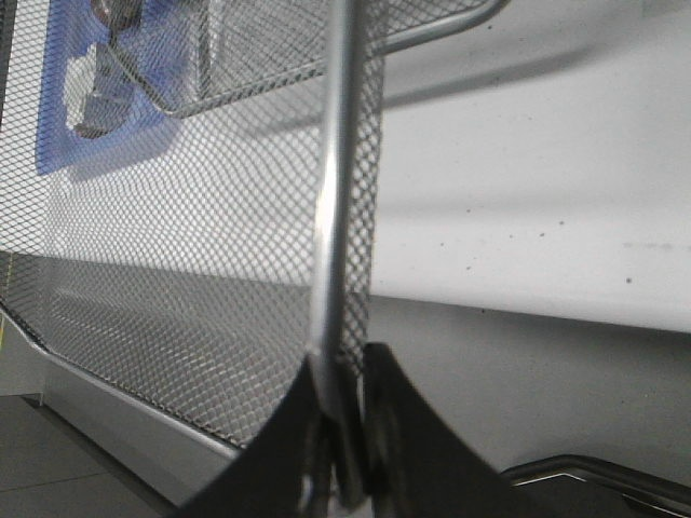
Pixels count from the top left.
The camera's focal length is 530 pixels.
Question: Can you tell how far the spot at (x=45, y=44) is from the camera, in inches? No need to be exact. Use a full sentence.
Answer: The camera is separated from the spot at (x=45, y=44) by 11 inches.

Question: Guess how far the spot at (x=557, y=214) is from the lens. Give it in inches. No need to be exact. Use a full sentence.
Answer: Seen from the camera, the spot at (x=557, y=214) lies at a depth of 7 inches.

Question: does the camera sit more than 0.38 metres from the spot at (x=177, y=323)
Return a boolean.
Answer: false

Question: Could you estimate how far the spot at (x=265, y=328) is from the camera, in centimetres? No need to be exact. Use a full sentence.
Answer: The camera sees the spot at (x=265, y=328) at a depth of 17 centimetres.

